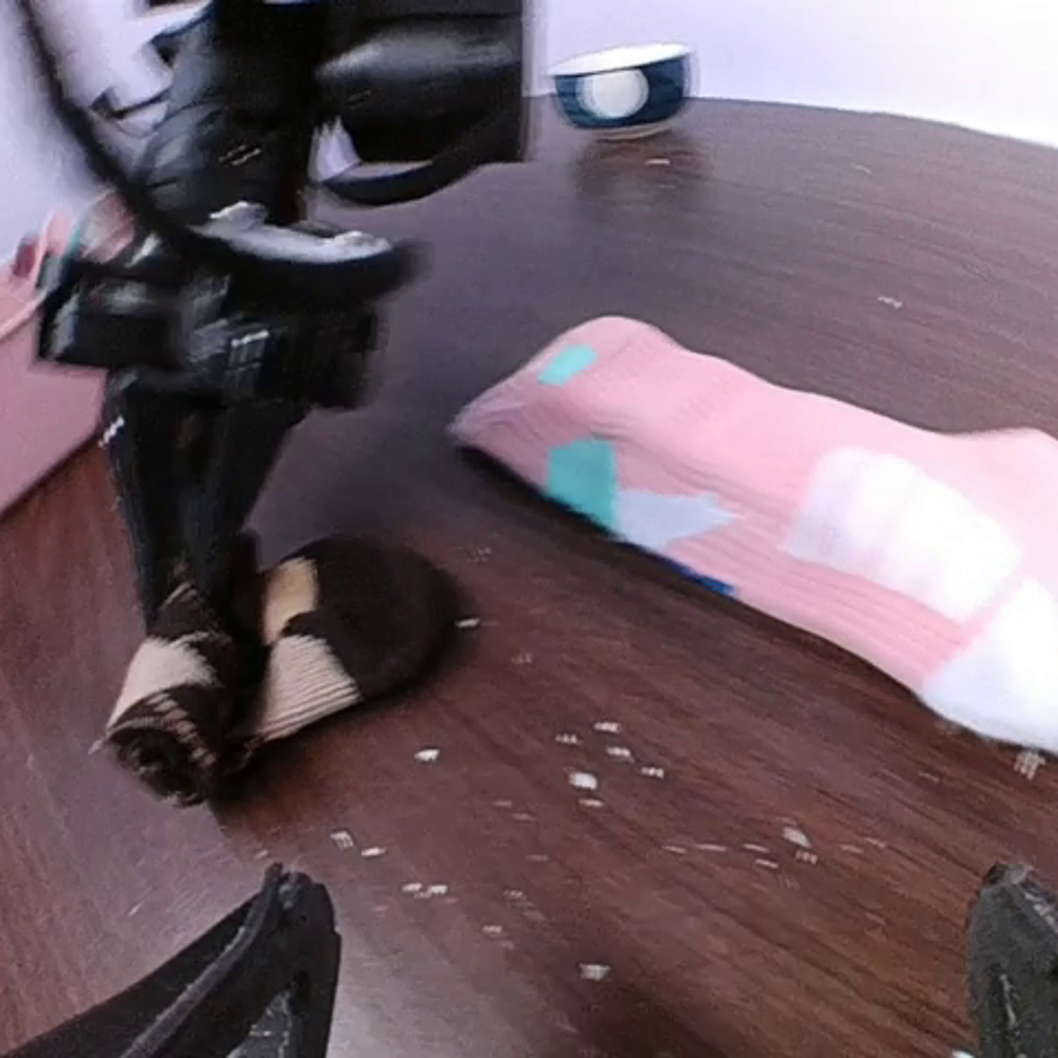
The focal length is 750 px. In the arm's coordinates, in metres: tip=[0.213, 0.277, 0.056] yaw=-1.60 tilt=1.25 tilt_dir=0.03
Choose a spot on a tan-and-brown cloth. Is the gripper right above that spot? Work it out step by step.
Tan-and-brown cloth: pixel (358, 616)
Where the gripper would land: (693, 992)
Offset right in the image ≈ -0.088 m
Offset up in the image ≈ 0.097 m
Image right, in the arm's axes = (cos(yaw), sin(yaw)) = (cos(-1.60), sin(-1.60)) = (-0.029, -1.000)
Image up, in the arm's axes = (-sin(yaw), cos(yaw)) = (1.000, -0.029)
Move = offset right × image right + offset up × image up = -0.088 × (-0.029, -1.000) + 0.097 × (1.000, -0.029) = (0.100, 0.085) m
Goal = tip + move = (0.213, 0.277) + (0.100, 0.085) = (0.313, 0.362) m
Length of the move = √(0.100² + 0.085²) = 0.131 m
Lined up (within 0.02 m)? 0.131 ≥ 0.02, so no
